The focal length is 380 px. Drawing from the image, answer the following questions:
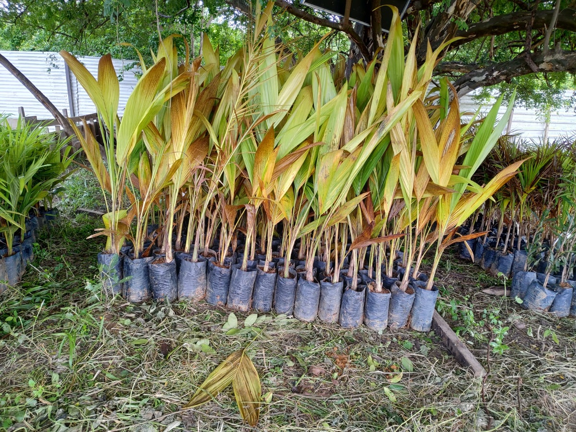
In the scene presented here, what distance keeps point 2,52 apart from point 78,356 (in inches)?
384

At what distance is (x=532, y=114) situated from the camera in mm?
8500

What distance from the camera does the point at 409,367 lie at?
1.35 m

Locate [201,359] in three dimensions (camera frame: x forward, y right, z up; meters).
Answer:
(1.29, -0.30, -0.49)

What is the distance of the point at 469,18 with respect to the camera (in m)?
3.15

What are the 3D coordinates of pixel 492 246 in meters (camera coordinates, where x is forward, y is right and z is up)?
(2.40, 1.31, -0.19)

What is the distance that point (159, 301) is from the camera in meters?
1.57

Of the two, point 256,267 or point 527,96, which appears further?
point 527,96

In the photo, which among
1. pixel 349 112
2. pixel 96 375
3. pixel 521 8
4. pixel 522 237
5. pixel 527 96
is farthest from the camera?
pixel 527 96

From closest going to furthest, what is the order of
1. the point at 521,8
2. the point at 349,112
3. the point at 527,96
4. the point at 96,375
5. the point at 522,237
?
the point at 96,375 → the point at 349,112 → the point at 522,237 → the point at 521,8 → the point at 527,96

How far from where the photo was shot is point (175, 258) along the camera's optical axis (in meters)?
1.62

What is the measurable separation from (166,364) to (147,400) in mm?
156

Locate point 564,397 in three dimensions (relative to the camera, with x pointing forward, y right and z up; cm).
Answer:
(126, 93, -61)

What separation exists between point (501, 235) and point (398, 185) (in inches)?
56.6

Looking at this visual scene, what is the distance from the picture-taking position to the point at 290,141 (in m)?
1.38

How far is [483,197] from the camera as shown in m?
1.43

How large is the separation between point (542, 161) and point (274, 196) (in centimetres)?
150

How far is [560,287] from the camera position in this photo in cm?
182

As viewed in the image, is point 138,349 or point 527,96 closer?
point 138,349

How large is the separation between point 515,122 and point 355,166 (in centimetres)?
931

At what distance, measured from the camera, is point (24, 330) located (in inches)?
52.7

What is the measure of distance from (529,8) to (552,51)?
0.80m
